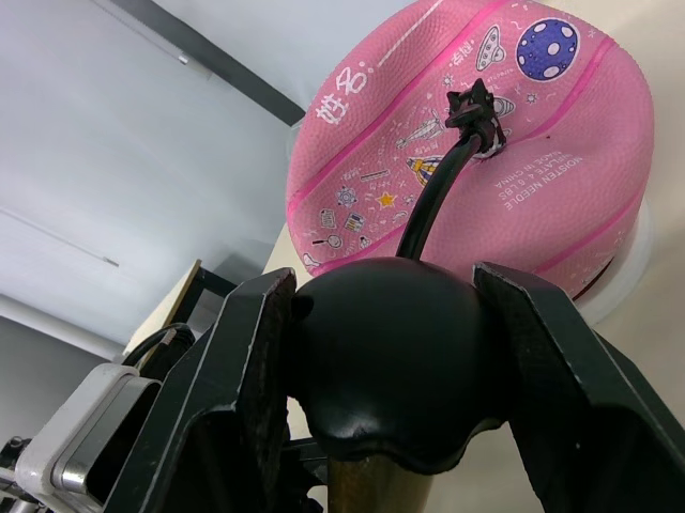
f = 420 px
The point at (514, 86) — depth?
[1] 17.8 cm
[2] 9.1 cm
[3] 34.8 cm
1
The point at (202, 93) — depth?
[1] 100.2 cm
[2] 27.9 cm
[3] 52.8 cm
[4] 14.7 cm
1
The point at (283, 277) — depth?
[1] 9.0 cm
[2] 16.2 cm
1
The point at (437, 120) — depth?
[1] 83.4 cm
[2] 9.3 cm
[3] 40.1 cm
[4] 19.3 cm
4
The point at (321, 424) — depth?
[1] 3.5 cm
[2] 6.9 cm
2
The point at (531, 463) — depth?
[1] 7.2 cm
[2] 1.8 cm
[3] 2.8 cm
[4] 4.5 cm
1
